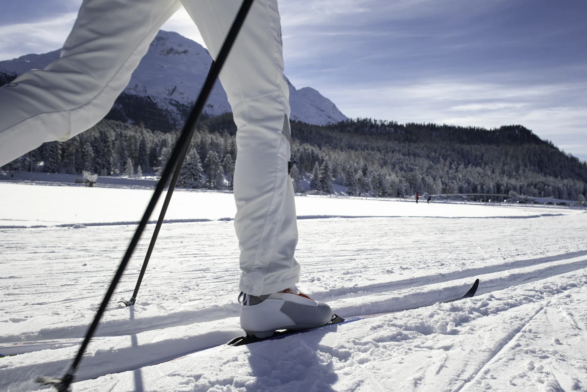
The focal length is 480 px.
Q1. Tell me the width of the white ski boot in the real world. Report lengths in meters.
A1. Maybe 0.11 m.

